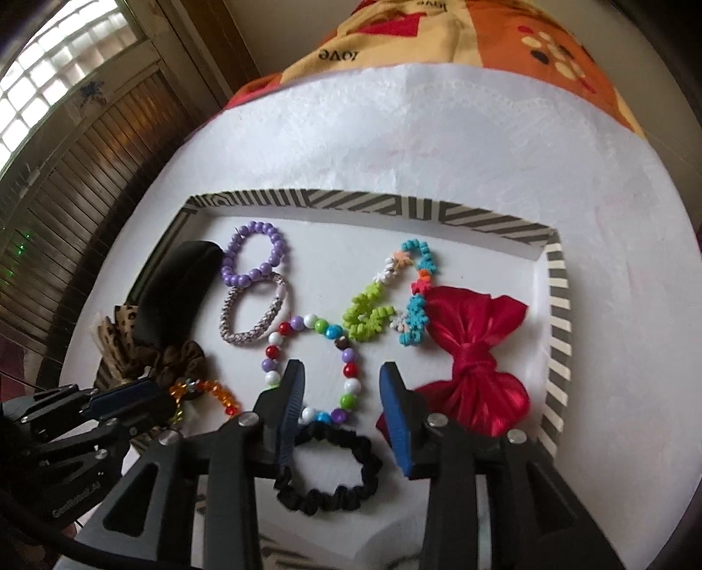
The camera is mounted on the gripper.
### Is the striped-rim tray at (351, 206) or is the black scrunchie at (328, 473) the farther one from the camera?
the striped-rim tray

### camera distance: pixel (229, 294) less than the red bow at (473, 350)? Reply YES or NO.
NO

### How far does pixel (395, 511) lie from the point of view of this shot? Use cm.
11.2 cm

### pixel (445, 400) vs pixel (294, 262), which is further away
pixel (294, 262)

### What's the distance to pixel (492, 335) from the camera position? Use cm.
12.5 cm

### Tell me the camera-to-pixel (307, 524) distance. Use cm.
11.8 cm

